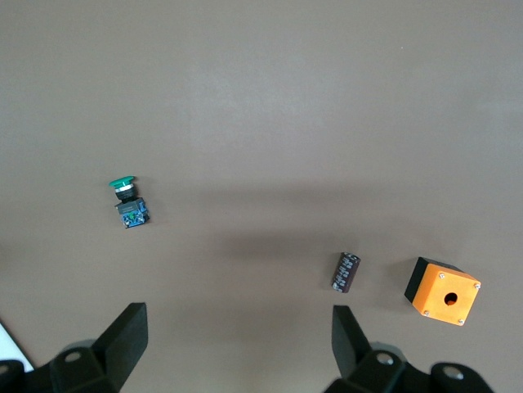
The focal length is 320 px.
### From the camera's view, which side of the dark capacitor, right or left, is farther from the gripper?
right

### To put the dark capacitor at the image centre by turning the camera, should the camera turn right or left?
right

